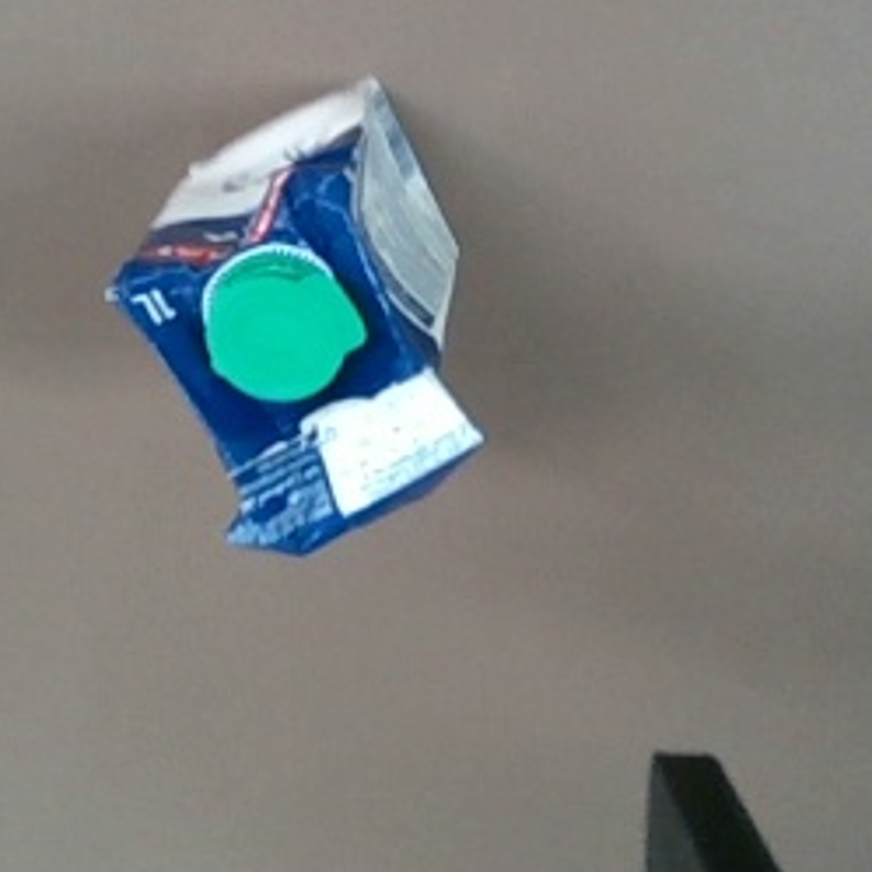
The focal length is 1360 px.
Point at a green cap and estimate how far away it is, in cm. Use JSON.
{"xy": [285, 323], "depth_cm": 29.2}
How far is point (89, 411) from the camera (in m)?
0.509
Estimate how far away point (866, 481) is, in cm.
50.3
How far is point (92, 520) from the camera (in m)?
0.519
